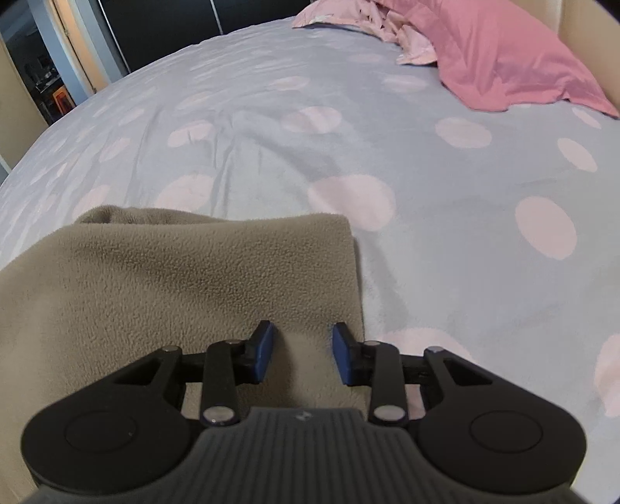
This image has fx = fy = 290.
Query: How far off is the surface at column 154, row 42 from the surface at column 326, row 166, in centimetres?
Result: 222.2 cm
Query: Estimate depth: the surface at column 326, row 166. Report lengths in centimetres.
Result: 26.5 cm
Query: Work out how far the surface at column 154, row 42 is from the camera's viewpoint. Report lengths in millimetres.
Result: 1454 mm
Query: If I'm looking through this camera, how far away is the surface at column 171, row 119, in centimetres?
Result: 41.7 cm
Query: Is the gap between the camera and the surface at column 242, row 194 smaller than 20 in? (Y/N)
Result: Y
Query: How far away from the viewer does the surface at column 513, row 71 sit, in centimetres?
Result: 29.0 cm
